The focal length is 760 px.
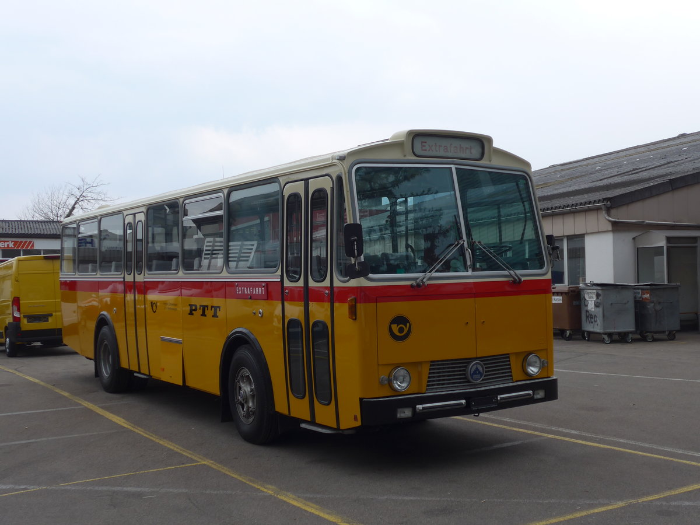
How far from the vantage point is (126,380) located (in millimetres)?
12055

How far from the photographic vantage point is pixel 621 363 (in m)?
14.6

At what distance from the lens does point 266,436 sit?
786cm

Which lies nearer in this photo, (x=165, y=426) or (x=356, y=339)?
(x=356, y=339)

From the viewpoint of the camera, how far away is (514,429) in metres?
8.59

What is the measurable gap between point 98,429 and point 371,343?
4.52 m

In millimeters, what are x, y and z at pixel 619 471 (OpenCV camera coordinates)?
(2360, 1824, 6664)

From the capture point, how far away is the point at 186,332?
31.0ft

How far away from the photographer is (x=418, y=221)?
682 centimetres

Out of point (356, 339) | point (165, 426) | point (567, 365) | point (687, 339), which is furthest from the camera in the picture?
point (687, 339)

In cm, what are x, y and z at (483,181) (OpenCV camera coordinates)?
(129, -79, 735)

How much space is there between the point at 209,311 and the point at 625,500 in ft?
16.4

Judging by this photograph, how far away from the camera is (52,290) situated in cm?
1864

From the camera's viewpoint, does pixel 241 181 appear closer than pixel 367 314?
No

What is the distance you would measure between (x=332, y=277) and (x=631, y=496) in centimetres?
300

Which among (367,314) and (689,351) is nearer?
(367,314)

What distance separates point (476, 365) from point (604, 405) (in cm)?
393

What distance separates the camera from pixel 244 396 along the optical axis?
8141 mm

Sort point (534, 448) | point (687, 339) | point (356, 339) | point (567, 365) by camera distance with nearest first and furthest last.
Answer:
1. point (356, 339)
2. point (534, 448)
3. point (567, 365)
4. point (687, 339)

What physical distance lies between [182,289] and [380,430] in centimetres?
322

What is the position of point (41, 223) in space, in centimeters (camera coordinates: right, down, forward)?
(-2228, -280, 5497)

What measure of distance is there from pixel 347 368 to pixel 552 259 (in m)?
2.67

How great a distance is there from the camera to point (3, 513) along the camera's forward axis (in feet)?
19.8
